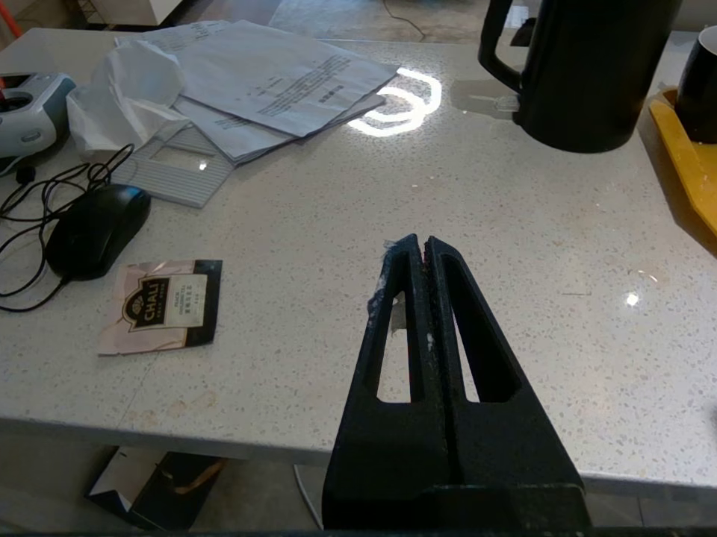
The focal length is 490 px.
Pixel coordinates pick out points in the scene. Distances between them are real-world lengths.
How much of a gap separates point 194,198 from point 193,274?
10.2 cm

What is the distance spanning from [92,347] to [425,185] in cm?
34.1

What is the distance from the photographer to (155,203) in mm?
498

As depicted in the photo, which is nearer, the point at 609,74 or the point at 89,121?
the point at 609,74

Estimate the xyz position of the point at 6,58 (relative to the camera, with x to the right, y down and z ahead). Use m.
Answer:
(-0.506, -0.302, 0.712)

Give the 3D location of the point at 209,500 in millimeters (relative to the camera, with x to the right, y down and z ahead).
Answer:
(-319, 499, 1038)

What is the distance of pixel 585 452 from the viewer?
32.6 centimetres

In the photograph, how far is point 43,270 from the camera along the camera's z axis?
0.452 metres

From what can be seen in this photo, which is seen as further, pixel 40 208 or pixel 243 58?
pixel 243 58

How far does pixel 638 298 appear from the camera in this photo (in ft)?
1.322

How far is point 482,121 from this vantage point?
22.66 inches

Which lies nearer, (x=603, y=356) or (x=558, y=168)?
(x=603, y=356)

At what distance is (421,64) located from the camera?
0.665m

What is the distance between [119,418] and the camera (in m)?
0.359

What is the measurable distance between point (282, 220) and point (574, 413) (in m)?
0.308

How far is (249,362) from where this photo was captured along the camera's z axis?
381 millimetres

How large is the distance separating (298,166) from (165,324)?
0.224 m
